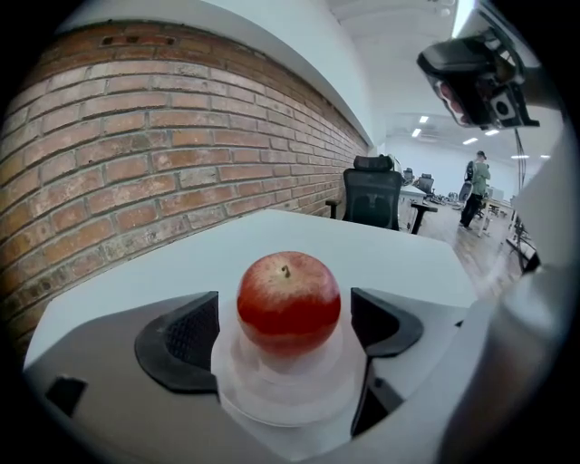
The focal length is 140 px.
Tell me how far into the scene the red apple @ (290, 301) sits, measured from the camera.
I'd estimate 0.083 m.
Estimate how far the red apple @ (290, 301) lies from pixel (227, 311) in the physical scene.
Roughly 0.108 m in a straight line.
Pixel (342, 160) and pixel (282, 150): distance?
roughly 0.865 m
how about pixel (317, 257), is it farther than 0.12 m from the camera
Yes.
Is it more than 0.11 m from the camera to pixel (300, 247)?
Yes.
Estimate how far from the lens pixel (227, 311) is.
Its depth is about 0.142 m.
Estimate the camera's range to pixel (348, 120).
About 1.090 m from the camera.
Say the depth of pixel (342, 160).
That's 1.164 m.
